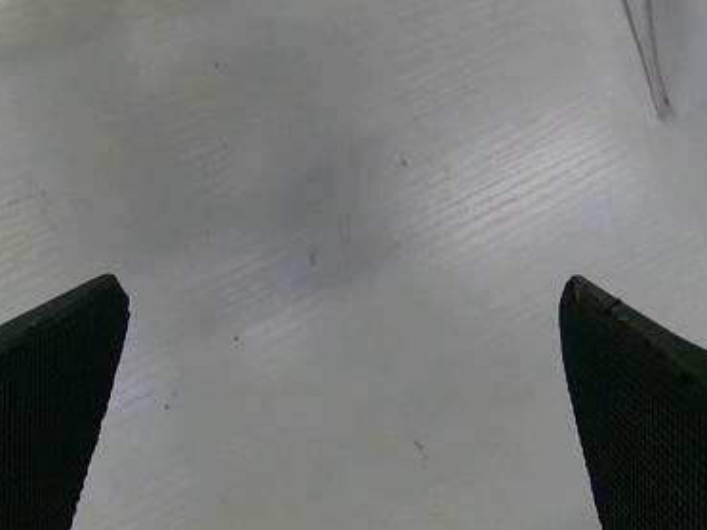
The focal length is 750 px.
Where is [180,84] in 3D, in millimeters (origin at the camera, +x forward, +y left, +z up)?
(246, 58, 60)

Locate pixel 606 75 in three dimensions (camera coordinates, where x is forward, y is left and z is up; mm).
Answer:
(303, -105, 79)

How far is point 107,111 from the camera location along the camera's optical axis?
24.1 cm

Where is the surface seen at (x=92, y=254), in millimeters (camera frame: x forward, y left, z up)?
(254, 88, 4)

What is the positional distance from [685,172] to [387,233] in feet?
0.483

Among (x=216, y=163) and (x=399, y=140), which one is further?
(x=399, y=140)

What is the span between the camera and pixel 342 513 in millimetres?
327

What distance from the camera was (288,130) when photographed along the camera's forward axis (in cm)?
26.4

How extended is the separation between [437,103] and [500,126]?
30 millimetres

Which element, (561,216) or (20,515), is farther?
(561,216)

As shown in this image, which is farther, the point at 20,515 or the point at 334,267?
the point at 334,267

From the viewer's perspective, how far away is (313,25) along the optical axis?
0.255 metres

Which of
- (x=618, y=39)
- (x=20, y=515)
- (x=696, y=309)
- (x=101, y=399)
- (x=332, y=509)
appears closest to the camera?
(x=20, y=515)

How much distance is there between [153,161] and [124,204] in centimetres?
1.8

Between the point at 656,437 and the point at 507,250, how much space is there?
0.714 feet

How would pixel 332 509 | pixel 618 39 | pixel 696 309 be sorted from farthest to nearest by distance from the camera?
pixel 696 309, pixel 332 509, pixel 618 39

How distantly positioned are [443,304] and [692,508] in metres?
0.222

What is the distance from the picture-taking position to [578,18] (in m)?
0.290

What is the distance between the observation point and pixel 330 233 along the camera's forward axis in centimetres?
28.3

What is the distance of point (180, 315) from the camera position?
0.272 meters

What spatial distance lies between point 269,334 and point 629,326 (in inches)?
7.45

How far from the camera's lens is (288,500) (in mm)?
314

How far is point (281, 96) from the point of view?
0.850 ft
